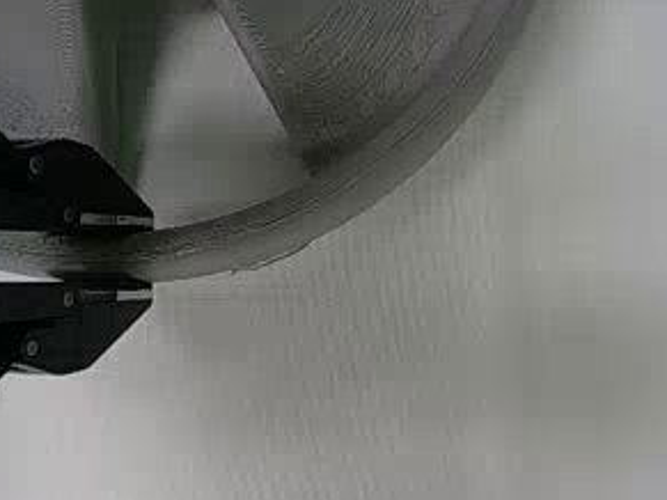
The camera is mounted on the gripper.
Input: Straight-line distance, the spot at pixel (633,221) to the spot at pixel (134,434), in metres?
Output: 0.217 m
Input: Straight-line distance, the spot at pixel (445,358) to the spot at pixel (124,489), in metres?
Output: 0.138 m
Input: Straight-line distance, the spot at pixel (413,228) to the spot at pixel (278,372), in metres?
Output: 0.078 m
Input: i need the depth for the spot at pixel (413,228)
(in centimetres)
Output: 19.6 cm
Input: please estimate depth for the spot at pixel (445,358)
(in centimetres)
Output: 19.3 cm
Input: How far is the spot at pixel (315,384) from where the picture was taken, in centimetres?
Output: 19.6 cm
